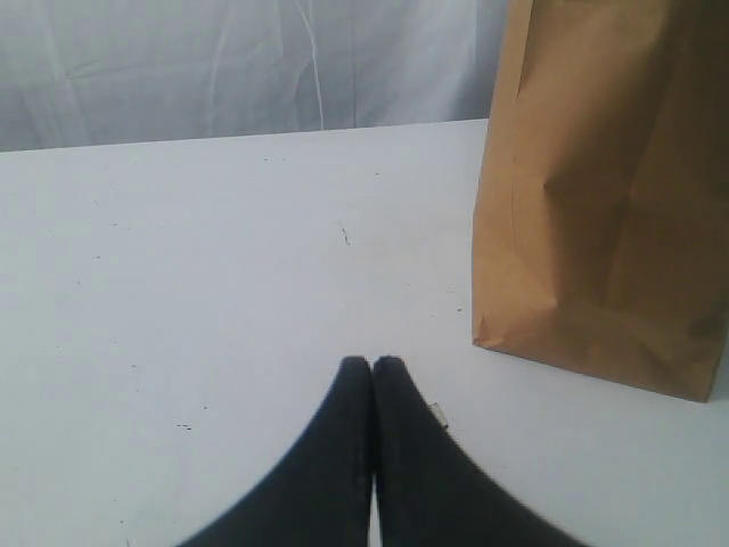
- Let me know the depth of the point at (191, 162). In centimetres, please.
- Roughly 66.0 cm.
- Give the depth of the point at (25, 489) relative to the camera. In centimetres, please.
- Roughly 28.2 cm.
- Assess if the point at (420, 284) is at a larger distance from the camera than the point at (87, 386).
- Yep.
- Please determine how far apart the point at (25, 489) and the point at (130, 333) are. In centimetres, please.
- Roughly 12.1 cm.
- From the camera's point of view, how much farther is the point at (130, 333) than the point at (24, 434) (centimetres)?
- Roughly 7.4 cm.
